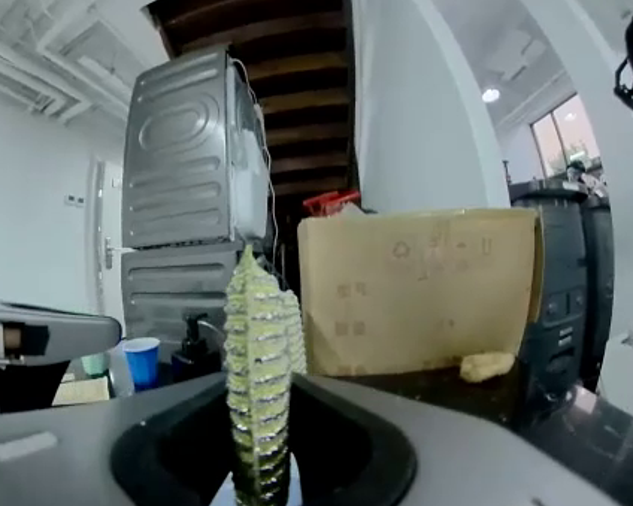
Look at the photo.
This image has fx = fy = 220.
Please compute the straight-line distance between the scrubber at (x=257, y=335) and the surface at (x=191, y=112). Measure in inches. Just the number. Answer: 35.8
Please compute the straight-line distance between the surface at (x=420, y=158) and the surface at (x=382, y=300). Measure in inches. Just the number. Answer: 35.6
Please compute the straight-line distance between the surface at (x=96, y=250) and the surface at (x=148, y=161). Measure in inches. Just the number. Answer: 72.1
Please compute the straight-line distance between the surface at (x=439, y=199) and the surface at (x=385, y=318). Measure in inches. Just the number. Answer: 28.7
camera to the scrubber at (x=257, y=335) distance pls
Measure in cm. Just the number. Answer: 8.0
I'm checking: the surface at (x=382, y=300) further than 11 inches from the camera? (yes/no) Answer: Yes
